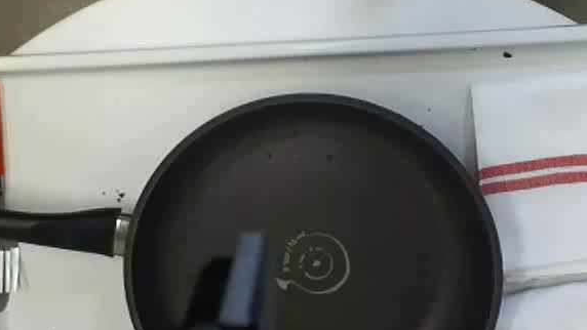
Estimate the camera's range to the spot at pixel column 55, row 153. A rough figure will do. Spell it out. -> sixty-seven centimetres
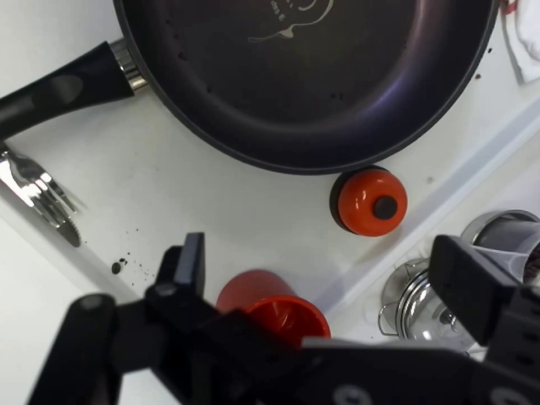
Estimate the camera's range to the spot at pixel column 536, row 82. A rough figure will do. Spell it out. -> forty-three centimetres
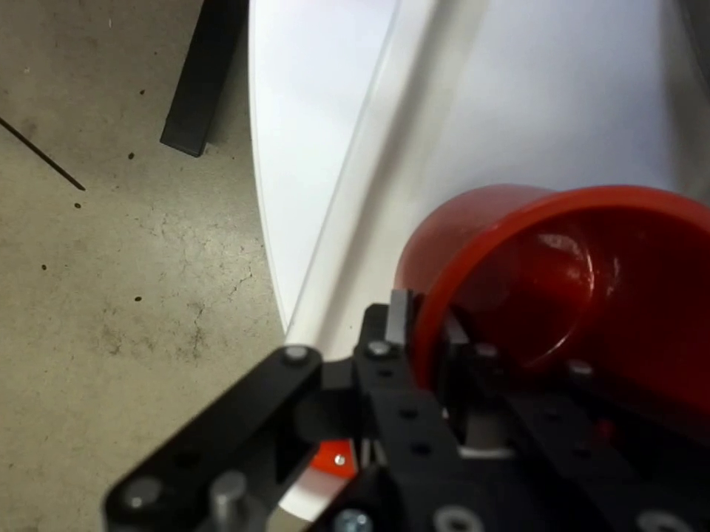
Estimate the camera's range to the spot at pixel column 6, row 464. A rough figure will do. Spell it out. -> one hundred eleven centimetres
